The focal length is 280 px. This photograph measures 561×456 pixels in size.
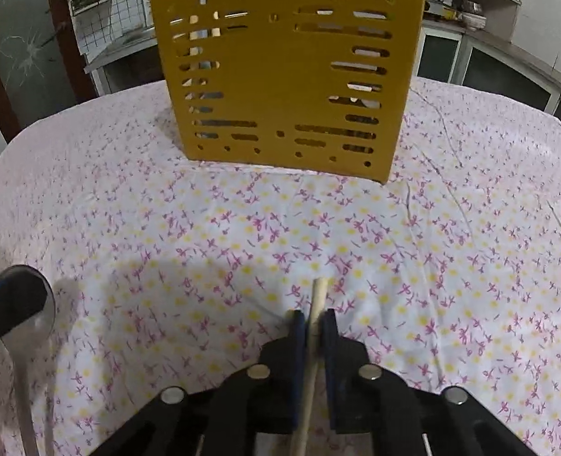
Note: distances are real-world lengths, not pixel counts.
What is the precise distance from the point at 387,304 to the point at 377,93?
11.1 centimetres

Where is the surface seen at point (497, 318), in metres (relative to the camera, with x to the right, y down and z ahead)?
(0.111, 0.046, 0.108)

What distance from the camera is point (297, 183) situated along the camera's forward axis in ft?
0.584

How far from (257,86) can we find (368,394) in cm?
15.9

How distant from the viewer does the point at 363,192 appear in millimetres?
170

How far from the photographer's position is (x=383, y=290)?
0.127m

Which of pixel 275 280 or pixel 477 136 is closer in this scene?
pixel 275 280

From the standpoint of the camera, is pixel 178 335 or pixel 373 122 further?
pixel 373 122

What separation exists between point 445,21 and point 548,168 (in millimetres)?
1239

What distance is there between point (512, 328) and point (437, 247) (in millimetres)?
64

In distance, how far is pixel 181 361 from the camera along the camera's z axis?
11.3 centimetres

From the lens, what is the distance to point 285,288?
0.437 feet

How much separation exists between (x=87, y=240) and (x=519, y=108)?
52.4 cm

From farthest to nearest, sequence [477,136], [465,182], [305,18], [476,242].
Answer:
[477,136] → [465,182] → [476,242] → [305,18]

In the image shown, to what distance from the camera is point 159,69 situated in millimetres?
771

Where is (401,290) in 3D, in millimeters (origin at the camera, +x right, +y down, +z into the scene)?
(59, 30, 126)

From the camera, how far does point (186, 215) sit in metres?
0.167

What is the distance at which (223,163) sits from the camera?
19.9cm

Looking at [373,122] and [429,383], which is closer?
[429,383]

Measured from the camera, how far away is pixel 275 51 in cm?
13.1

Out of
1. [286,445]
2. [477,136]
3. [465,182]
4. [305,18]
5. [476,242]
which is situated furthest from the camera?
[477,136]

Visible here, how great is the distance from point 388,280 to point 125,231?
160 millimetres

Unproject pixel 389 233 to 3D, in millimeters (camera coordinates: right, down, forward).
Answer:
(60, 3, 148)
